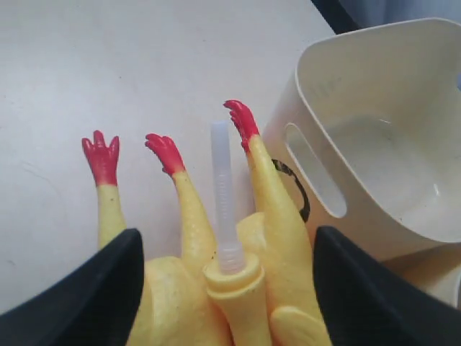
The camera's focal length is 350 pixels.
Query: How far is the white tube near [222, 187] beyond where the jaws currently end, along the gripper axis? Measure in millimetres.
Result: approx. 107 mm
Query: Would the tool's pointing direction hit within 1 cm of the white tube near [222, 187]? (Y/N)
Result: N
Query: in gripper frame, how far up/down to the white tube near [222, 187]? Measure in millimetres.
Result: 26 mm down
